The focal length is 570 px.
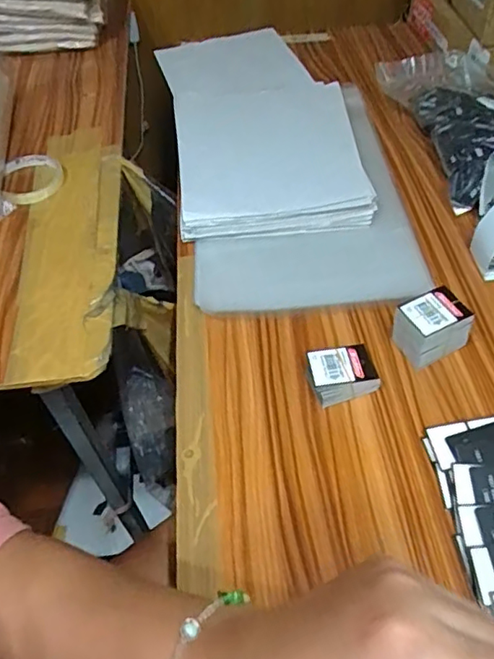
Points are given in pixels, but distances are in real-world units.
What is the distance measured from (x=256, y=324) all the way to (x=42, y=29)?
0.692 m

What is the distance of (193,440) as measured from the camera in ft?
1.512

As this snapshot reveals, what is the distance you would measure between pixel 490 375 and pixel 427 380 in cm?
5.7

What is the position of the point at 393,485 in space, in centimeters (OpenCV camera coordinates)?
(11.2, 11.9, 43.5)

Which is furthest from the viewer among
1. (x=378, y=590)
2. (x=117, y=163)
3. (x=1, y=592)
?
(x=117, y=163)

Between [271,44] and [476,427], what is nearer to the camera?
[476,427]

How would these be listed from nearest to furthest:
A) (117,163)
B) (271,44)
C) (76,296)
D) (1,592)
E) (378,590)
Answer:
(378,590), (1,592), (76,296), (117,163), (271,44)

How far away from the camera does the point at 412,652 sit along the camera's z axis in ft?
0.547

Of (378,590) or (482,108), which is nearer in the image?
(378,590)

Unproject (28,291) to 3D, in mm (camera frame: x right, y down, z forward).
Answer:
(-222, -38, 576)

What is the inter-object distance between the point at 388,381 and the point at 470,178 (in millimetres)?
267

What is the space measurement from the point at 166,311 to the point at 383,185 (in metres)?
0.279

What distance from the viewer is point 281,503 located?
0.428 metres

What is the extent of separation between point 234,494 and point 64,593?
0.175m

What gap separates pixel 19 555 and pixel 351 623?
0.202 metres

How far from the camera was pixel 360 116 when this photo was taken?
2.409 feet

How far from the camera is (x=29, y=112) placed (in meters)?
0.778

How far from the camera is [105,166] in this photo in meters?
0.712

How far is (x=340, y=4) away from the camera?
4.101 ft

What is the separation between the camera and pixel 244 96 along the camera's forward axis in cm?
81.3

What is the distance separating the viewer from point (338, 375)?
1.533ft

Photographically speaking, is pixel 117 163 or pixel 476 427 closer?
pixel 476 427

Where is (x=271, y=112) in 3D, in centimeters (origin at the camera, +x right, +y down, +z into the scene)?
(3.5, -30.6, 78.8)
